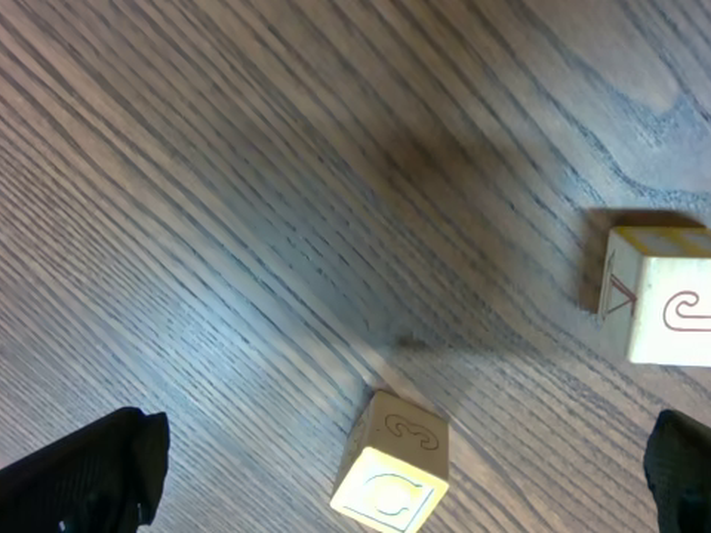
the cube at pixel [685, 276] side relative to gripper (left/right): right
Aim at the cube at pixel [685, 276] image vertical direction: up
